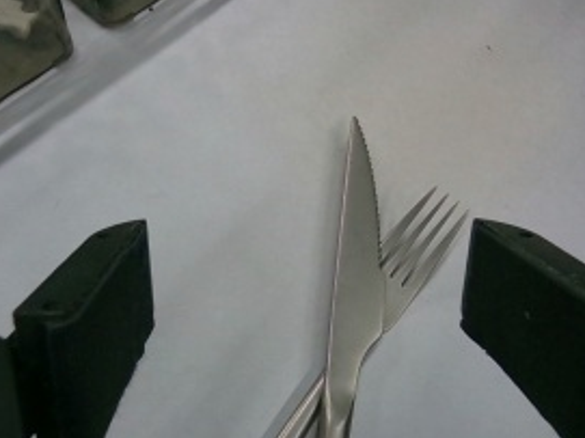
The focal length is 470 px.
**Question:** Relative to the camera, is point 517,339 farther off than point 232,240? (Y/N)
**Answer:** N

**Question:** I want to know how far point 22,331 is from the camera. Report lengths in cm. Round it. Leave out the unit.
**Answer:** 6

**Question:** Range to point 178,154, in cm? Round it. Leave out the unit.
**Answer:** 20

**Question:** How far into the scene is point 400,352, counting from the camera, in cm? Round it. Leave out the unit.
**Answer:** 18

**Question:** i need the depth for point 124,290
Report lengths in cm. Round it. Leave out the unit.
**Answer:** 8

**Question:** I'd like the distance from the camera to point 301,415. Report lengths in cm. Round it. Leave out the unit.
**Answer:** 17

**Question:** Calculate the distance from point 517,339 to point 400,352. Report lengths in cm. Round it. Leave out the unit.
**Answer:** 10

